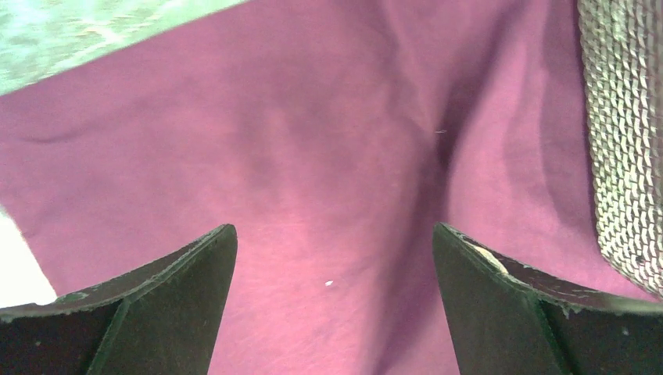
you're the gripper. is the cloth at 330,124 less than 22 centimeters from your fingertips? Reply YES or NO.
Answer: YES
